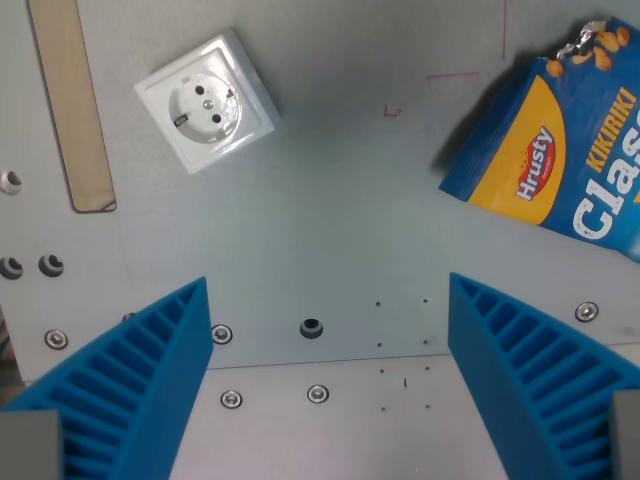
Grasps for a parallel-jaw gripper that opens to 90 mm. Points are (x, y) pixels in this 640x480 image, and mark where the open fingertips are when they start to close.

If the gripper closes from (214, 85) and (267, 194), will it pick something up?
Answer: No

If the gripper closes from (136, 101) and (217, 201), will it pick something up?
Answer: No

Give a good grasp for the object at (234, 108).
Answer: [[156, 129], [271, 67]]

